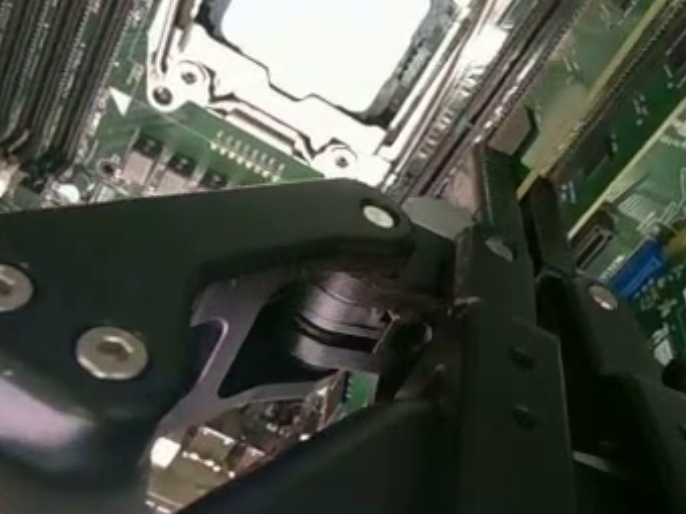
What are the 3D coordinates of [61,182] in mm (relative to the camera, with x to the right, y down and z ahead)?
(-81, -22, 244)

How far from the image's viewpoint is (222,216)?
0.099 metres

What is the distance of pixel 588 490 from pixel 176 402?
46mm

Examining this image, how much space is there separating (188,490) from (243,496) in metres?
0.217

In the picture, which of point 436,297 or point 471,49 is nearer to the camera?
point 436,297

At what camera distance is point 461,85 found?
0.682ft

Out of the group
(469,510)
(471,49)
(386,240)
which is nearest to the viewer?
(469,510)

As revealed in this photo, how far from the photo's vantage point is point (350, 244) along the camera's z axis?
108 mm

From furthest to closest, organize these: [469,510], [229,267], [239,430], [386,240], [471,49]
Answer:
[239,430] > [471,49] > [386,240] > [229,267] > [469,510]

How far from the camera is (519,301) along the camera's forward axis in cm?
11.2

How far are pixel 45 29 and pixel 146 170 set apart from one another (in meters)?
0.045

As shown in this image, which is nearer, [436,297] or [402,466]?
[402,466]

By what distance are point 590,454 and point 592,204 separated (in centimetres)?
10.4

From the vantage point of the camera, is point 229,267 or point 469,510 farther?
point 229,267

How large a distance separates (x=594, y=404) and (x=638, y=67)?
0.122 meters

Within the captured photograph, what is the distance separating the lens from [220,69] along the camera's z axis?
0.699 feet

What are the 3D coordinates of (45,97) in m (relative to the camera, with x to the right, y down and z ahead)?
(-0.081, -0.044, 0.230)

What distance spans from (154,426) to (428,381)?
0.036 metres

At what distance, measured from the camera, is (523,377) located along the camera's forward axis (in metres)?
0.088

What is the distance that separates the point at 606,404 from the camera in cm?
10.0

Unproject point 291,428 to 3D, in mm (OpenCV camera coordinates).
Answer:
(-17, 60, 287)

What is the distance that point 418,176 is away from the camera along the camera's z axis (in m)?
0.225

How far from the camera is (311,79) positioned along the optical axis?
20.9cm
